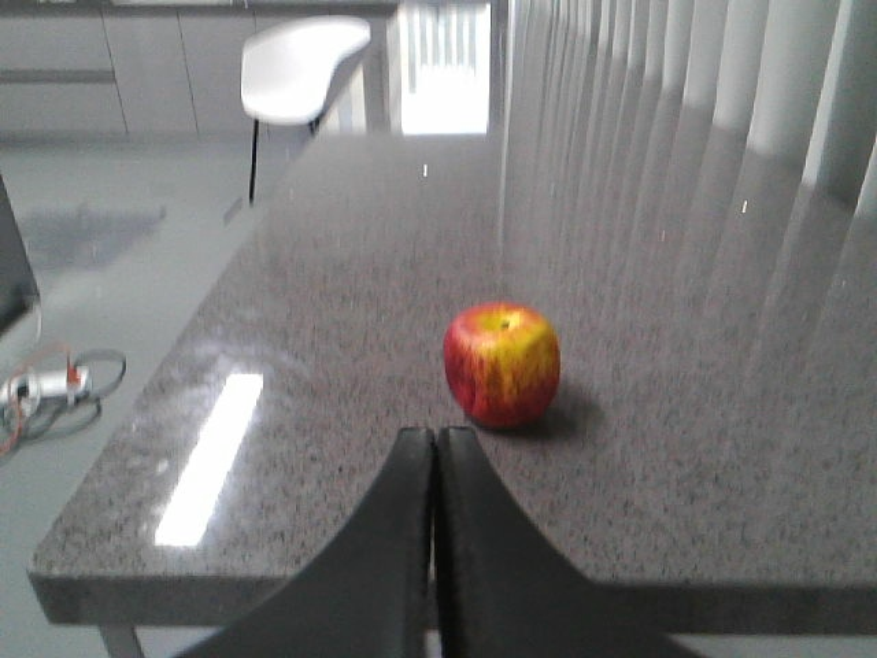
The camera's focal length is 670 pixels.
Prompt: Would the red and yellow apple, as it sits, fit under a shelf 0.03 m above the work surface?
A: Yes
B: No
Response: B

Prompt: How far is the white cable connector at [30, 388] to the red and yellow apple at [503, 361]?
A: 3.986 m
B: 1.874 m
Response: B

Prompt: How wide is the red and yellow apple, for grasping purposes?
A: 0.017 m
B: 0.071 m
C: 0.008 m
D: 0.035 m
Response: B

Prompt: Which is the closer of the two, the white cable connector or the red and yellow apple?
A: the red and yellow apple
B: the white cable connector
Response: A

